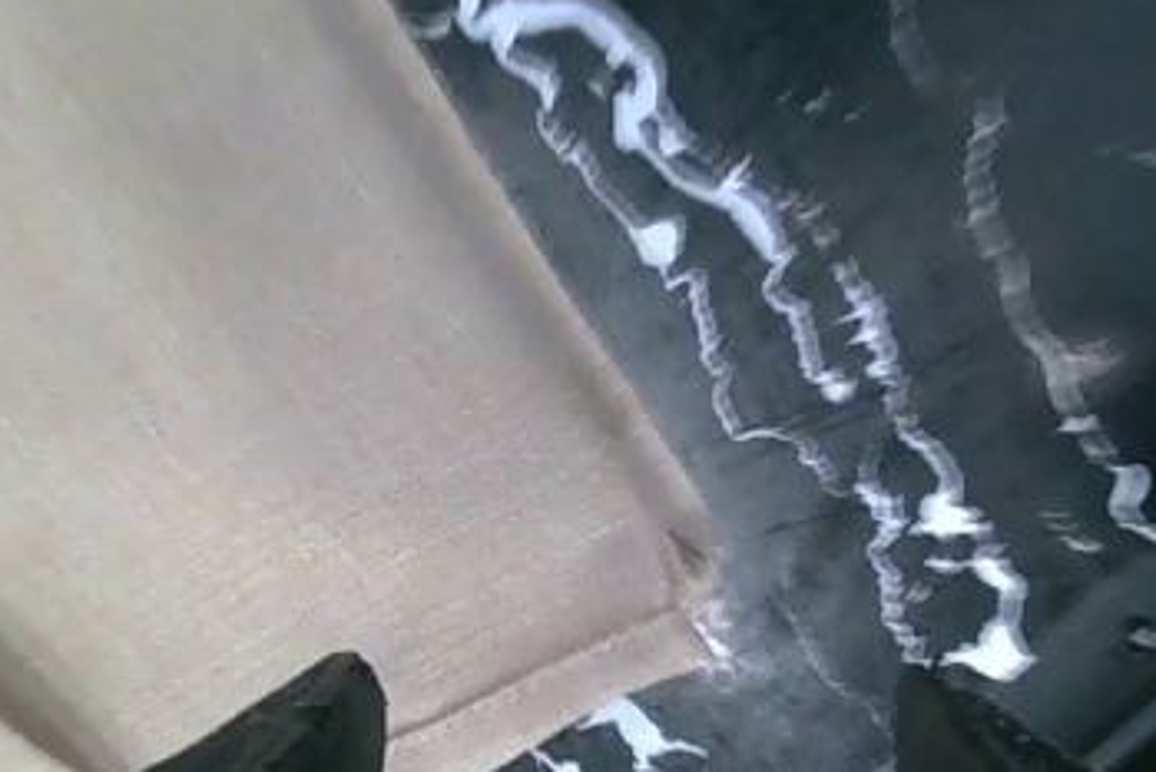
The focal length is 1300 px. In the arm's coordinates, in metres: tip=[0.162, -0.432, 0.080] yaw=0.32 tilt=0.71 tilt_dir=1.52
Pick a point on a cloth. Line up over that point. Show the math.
Cloth: at (97, 356)
Spot straight below the gripper: (536, 573)
Gap right in the image ≈ -0.063 m
Gap up in the image ≈ 0.035 m
Image right, in the arm's axes = (cos(yaw), sin(yaw)) = (cos(0.32), sin(0.32)) = (0.949, 0.315)
Image up, in the arm's axes = (-sin(yaw), cos(yaw)) = (-0.315, 0.949)
Move = gap right * image right + gap up * image up = -0.063 * (0.949, 0.315) + 0.035 * (-0.315, 0.949) = (-0.071, 0.013) m
Goal = tip + move = (0.162, -0.432) + (-0.071, 0.013) = (0.091, -0.419) m
Length of the move = sqrt((-0.071)^2 + 0.013^2) = 0.072 m
Lined up before the move (within 0.02 m)? 0.072 >= 0.02, so no
